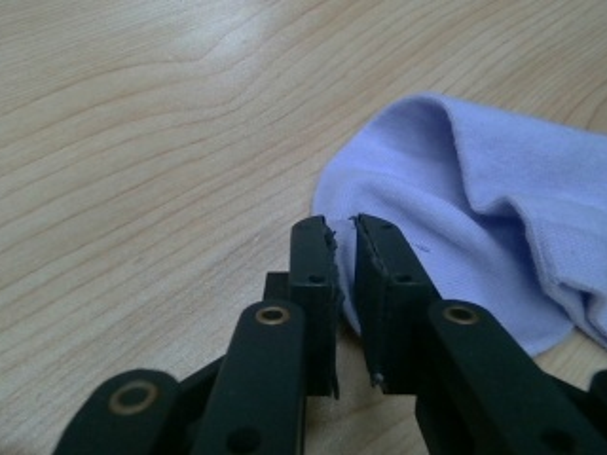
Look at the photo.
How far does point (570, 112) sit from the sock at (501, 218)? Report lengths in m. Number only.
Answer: 0.082
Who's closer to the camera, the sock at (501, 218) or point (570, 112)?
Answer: sock at (501, 218)
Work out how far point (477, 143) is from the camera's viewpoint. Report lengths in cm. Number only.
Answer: 11.5
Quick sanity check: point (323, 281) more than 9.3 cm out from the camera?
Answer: No.
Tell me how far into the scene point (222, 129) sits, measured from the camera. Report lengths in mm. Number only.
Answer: 135
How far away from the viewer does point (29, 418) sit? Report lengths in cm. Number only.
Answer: 9.1
